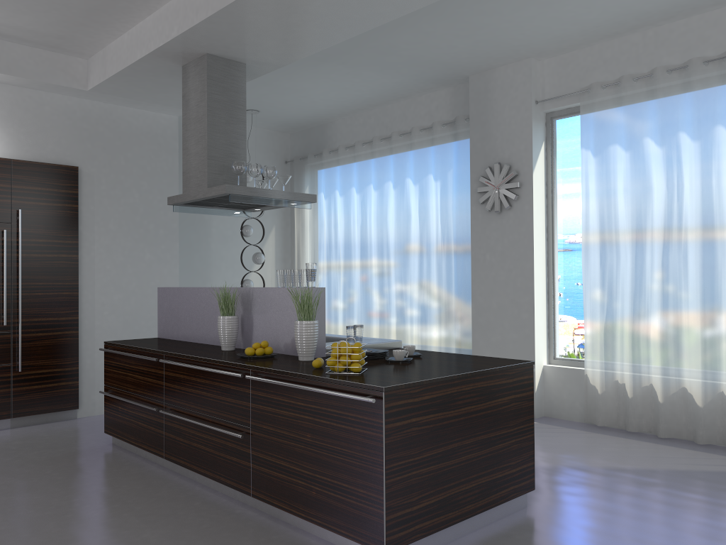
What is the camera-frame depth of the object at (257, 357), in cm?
407.3
